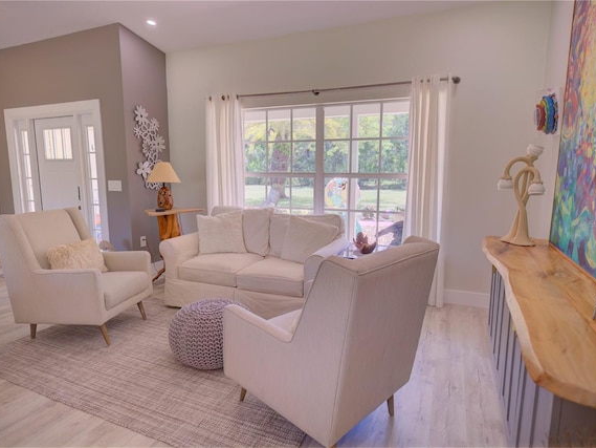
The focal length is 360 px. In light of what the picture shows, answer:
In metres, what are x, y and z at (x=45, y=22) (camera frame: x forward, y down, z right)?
(3.75, -2.16, -2.71)

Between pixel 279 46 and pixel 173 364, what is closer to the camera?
pixel 173 364

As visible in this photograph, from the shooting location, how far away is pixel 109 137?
3.93 meters

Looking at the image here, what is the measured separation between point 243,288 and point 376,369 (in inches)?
66.0

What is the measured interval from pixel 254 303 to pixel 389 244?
1534 mm

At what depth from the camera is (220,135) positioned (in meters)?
4.09

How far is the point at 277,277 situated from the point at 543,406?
1.98 meters

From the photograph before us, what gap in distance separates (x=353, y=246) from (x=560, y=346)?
2.57 metres

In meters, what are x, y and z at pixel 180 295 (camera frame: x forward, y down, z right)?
(3.20, 0.65, -1.07)

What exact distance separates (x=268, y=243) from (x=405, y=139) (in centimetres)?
167

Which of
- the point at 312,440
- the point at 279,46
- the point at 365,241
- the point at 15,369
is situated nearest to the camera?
the point at 312,440

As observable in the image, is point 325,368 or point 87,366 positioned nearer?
point 325,368

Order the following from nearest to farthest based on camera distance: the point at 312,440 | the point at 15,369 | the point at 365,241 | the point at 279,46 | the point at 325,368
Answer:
the point at 325,368
the point at 312,440
the point at 15,369
the point at 365,241
the point at 279,46

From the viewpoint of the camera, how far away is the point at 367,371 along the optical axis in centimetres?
146

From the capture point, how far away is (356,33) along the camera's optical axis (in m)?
3.49

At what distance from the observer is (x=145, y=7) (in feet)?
11.2

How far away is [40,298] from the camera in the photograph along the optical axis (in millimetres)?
2511

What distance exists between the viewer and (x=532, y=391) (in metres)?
1.24

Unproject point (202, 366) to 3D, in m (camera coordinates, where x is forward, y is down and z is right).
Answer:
(2.21, 0.89, -0.60)

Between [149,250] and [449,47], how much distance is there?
3.84 metres

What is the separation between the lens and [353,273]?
1203mm

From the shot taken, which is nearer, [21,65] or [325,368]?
[325,368]

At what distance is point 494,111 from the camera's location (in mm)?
3122
